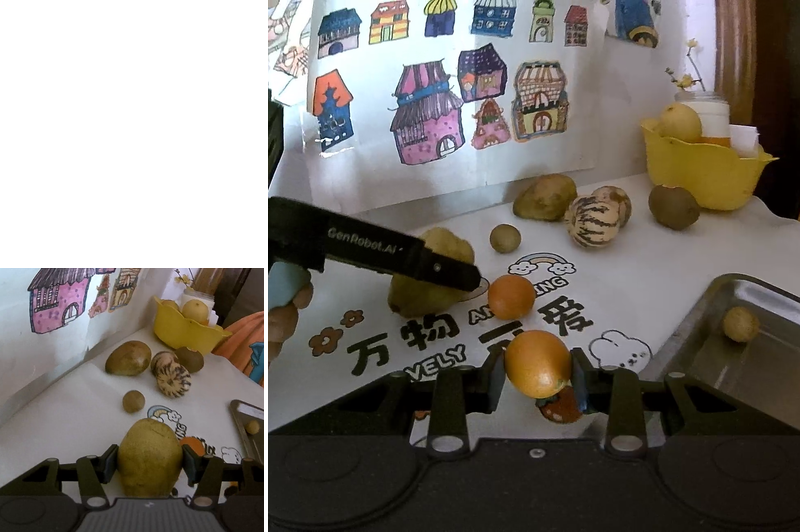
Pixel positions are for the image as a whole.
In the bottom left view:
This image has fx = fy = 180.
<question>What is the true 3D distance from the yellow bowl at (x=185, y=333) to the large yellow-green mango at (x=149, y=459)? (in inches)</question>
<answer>As the crow flies, the yellow bowl at (x=185, y=333) to the large yellow-green mango at (x=149, y=459) is 12.9 inches.</answer>
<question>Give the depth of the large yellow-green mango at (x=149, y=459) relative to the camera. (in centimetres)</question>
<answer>Relative to the camera, the large yellow-green mango at (x=149, y=459) sits at a depth of 11.2 centimetres.</answer>
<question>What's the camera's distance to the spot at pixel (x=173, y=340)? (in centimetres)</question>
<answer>Along the camera's viewing axis, the spot at pixel (x=173, y=340) is 39.3 centimetres out.</answer>
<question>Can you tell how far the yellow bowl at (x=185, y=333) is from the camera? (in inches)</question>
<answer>From the lens, the yellow bowl at (x=185, y=333) is about 14.3 inches away.</answer>
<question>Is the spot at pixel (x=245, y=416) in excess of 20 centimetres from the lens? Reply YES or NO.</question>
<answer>YES.</answer>
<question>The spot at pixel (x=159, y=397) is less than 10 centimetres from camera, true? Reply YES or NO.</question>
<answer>NO.</answer>
